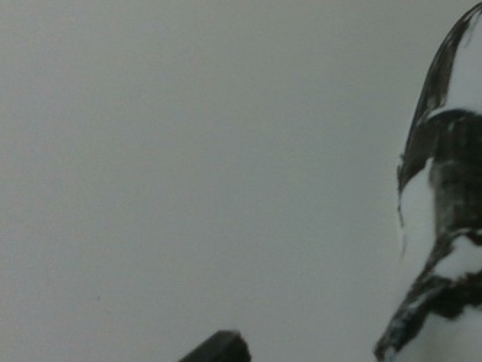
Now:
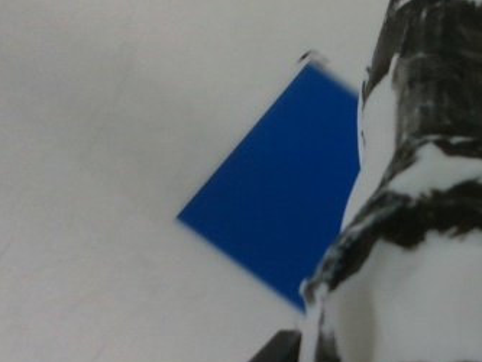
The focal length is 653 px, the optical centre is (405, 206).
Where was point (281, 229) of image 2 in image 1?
out of view
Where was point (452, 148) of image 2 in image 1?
moved
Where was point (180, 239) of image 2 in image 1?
out of view
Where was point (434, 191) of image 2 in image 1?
moved
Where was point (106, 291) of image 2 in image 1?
out of view
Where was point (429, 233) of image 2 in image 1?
moved
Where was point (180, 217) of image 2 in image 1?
out of view
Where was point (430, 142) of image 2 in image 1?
moved
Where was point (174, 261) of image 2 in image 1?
out of view
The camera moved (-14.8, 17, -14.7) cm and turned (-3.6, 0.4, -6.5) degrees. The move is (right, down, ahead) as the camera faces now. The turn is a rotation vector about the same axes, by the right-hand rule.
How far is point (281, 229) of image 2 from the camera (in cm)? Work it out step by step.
Same point in image 1: out of view, so can't triangulate
Depth by eye ≈ 28.4 cm
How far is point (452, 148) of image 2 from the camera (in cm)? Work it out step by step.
Same point in image 1: it moved, so can't triangulate
Depth by eye ≈ 9.2 cm
